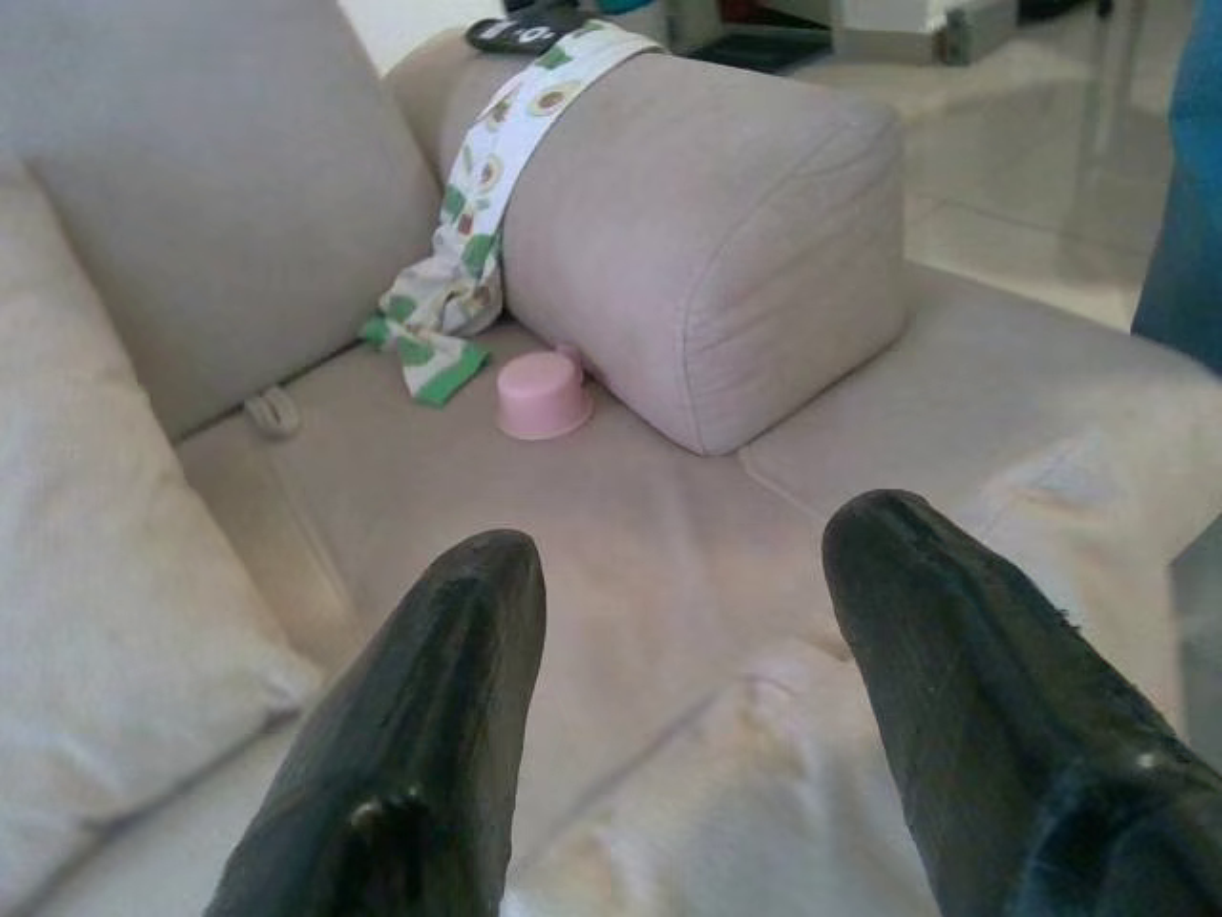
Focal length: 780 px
Input: If the goal is to get the pillow at (146, 658) nearer the photo's vertical midline, should I tap its right or left side?
A) right B) left
Output: B
Input: Would turning the camera to the right make the pillow at (146, 658) drift toward the edge of the frame?
A) yes B) no
Output: A
